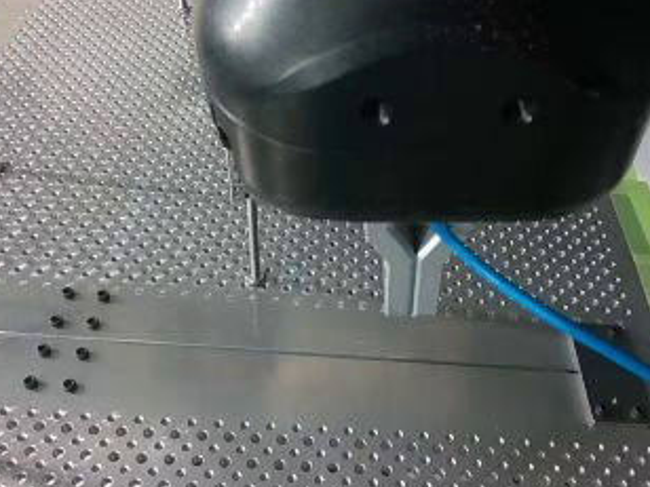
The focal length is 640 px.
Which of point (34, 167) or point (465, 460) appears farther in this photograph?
point (34, 167)

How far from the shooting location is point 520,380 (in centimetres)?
53.5

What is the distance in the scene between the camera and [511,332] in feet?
1.871

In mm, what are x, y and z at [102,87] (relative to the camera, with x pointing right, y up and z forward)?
(-266, 187, 795)

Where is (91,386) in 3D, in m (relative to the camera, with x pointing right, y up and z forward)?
(-0.183, -0.113, 0.515)

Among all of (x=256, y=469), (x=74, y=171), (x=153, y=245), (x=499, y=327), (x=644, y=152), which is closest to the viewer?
(x=256, y=469)

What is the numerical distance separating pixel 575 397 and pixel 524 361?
0.050m

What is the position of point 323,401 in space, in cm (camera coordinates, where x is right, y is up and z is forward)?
(-0.1, -12.8, 51.5)

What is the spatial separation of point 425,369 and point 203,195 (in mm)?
296

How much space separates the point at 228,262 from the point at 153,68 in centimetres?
34.2

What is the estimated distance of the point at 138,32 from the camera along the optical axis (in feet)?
2.896

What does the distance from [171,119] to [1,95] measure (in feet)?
0.650

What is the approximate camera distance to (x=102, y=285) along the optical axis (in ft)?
1.921

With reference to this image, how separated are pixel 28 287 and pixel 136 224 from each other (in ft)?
0.369

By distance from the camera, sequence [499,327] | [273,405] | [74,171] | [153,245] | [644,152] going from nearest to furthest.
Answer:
[273,405] < [499,327] < [153,245] < [74,171] < [644,152]

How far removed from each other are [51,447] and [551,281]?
0.457 metres

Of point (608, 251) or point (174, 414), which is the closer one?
point (174, 414)

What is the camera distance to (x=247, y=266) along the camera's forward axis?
61.0 cm

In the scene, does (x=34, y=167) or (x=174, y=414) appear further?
(x=34, y=167)

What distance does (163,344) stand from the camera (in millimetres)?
547

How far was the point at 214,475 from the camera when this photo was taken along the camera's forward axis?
469mm

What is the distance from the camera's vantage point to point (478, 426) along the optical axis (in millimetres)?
503

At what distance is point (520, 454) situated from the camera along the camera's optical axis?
0.488 metres
